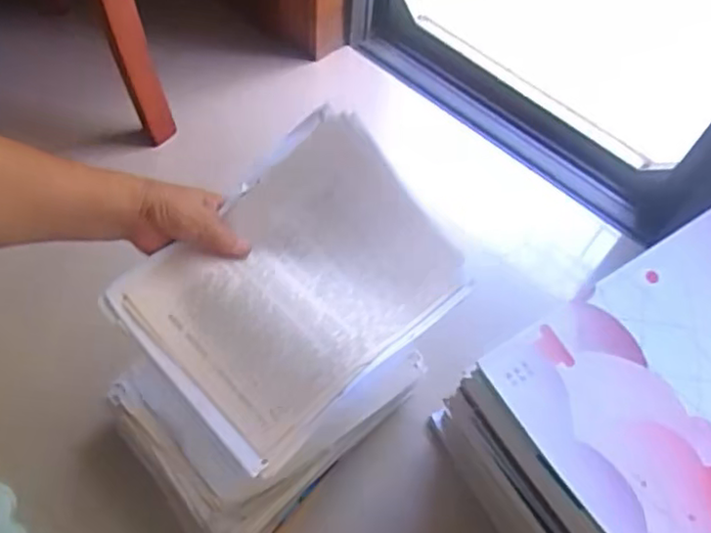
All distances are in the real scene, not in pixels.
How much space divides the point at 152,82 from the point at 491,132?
0.54 meters

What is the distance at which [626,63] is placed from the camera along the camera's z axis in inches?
72.60

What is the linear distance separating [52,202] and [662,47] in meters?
1.79

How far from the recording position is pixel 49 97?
1295mm

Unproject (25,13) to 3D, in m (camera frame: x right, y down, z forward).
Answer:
(-0.647, -0.495, 1.209)

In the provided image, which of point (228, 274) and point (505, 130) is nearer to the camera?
point (228, 274)

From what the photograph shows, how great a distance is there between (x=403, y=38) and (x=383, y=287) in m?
0.66

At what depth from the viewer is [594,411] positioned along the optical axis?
540 millimetres

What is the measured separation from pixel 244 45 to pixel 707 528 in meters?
1.03

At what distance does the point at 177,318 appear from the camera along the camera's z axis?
558mm

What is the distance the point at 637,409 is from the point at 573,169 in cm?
56.3

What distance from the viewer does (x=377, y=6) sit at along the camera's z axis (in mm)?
1149

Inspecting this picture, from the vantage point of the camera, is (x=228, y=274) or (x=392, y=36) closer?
(x=228, y=274)

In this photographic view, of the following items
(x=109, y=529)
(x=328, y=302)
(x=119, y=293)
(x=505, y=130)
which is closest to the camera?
(x=119, y=293)

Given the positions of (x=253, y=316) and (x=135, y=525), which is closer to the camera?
(x=253, y=316)

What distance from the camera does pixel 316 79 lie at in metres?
1.18

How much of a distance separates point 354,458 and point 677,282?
15.07 inches

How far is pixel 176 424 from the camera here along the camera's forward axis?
693mm

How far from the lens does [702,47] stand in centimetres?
180.8

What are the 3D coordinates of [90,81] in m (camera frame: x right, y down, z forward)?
(-0.540, -0.374, 1.263)

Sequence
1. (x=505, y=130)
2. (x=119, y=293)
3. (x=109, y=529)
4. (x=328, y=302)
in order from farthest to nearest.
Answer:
(x=505, y=130)
(x=109, y=529)
(x=328, y=302)
(x=119, y=293)

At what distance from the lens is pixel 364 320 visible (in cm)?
59.7

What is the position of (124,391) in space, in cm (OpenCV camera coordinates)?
(-26.7, 14.4, 71.1)
